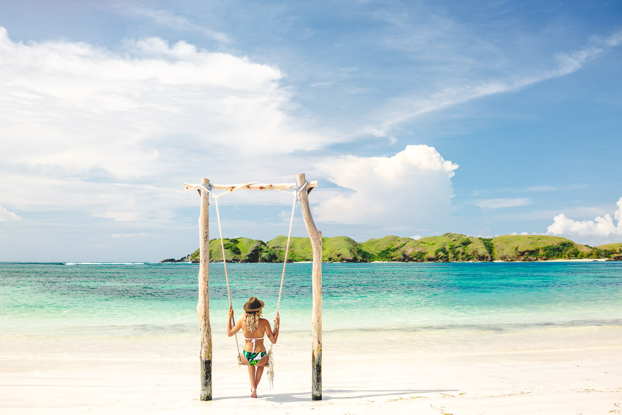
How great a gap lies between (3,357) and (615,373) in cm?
1239

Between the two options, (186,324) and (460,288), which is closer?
(186,324)

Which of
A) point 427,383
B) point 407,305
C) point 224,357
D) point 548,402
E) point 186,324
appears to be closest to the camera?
point 548,402

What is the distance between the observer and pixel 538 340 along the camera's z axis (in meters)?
9.80

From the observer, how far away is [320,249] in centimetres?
515

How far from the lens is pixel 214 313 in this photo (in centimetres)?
1555

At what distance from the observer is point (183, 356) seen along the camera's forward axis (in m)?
8.27

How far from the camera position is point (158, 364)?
7.62 meters

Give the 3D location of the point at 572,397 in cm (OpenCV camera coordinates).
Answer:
(373, 271, 516)

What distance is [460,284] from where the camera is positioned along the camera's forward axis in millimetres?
34656

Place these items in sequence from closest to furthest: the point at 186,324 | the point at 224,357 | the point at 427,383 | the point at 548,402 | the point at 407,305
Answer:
the point at 548,402 → the point at 427,383 → the point at 224,357 → the point at 186,324 → the point at 407,305

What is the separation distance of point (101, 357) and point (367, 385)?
20.2 feet

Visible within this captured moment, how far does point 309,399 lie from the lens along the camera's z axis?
17.3 feet

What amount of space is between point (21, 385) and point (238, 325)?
4.15 meters

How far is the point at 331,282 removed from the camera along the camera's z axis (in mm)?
37812

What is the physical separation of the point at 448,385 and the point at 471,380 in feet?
1.86

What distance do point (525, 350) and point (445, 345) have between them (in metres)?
1.80

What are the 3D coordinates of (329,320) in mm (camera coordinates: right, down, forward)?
(684, 4195, 13430)

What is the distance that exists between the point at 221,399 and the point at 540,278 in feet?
148

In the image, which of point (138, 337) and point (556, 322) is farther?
point (556, 322)

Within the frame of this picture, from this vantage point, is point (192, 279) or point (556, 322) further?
point (192, 279)

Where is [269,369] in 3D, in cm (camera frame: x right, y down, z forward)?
(-60, 235, 526)

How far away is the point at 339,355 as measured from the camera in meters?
8.32
